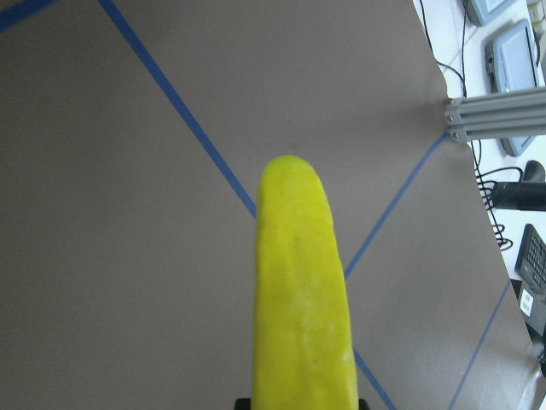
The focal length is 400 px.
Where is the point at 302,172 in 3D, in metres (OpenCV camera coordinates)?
(0.013, -0.015, 0.180)

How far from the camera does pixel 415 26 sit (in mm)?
573

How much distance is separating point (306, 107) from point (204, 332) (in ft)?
0.88

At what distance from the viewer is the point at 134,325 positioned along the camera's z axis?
34.3cm

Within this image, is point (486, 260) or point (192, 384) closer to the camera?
point (192, 384)

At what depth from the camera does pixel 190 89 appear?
0.36m

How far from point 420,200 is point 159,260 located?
0.42m

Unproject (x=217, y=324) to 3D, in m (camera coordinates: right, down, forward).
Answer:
(-0.056, 0.117, 0.396)

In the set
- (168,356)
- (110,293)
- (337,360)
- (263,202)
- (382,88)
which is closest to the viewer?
(337,360)

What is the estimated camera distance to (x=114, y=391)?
0.34m

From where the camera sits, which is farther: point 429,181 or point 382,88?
point 429,181

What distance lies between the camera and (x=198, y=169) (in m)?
0.37

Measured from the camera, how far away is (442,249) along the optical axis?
66.3 cm

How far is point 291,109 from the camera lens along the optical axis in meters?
0.44

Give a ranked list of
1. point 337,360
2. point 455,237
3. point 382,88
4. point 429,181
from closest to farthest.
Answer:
1. point 337,360
2. point 382,88
3. point 429,181
4. point 455,237

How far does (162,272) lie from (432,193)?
0.46 m

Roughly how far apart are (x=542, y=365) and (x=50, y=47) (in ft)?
4.13

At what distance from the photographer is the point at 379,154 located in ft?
1.78

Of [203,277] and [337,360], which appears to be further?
[203,277]

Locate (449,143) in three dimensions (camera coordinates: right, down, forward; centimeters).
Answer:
(29.1, -10.4, 65.5)

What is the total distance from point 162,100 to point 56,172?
10.6cm

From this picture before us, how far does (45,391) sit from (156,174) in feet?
0.62

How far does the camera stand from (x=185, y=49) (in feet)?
1.17
